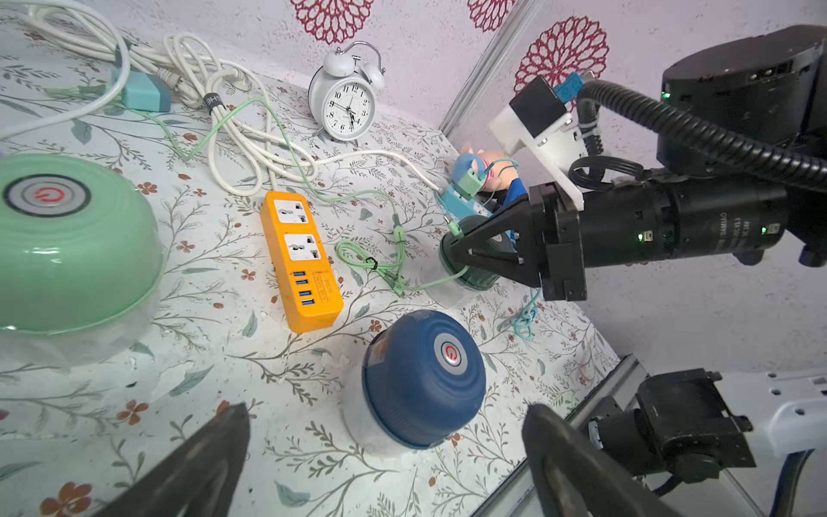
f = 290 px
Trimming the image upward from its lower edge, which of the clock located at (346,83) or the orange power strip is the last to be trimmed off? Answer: the clock
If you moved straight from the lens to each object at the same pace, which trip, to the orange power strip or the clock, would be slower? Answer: the clock
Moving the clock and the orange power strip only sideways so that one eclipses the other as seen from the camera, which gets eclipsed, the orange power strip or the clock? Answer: the clock
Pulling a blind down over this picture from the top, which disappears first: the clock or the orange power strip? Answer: the clock
